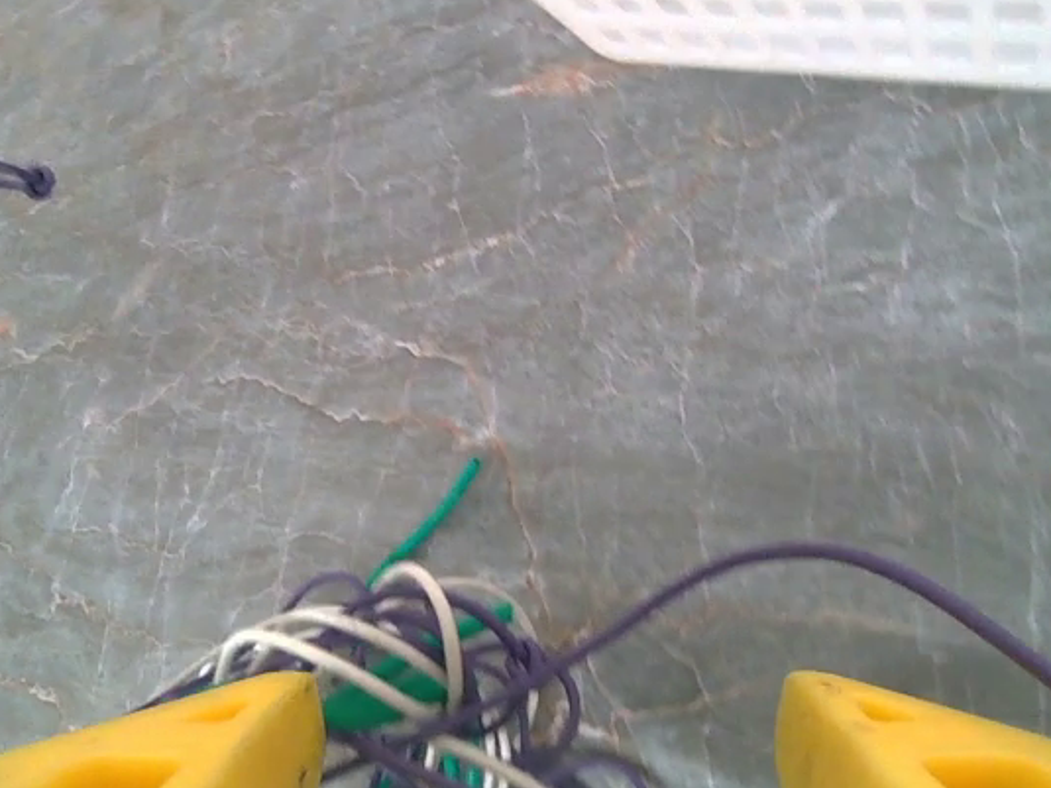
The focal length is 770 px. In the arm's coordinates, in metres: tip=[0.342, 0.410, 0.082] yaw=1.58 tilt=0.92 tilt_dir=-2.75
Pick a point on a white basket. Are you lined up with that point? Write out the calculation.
White basket: pixel (1030, 22)
Spot straight below the gripper: (692, 712)
Gap right in the image ≈ 0.075 m
Gap up in the image ≈ 0.104 m
Image right, in the arm's axes = (cos(yaw), sin(yaw)) = (cos(1.58), sin(1.58)) = (-0.009, 1.000)
Image up, in the arm's axes = (-sin(yaw), cos(yaw)) = (-1.000, -0.009)
Move = gap right × image right + gap up × image up = 0.075 × (-0.009, 1.000) + 0.104 × (-1.000, -0.009) = (-0.105, 0.074) m
New position = tip + move = (0.342, 0.410) + (-0.105, 0.074) = (0.237, 0.484) m
Distance to move = √((-0.105)² + 0.074²) = 0.128 m
Lined up (within 0.02 m)? 0.128 ≥ 0.02, so no
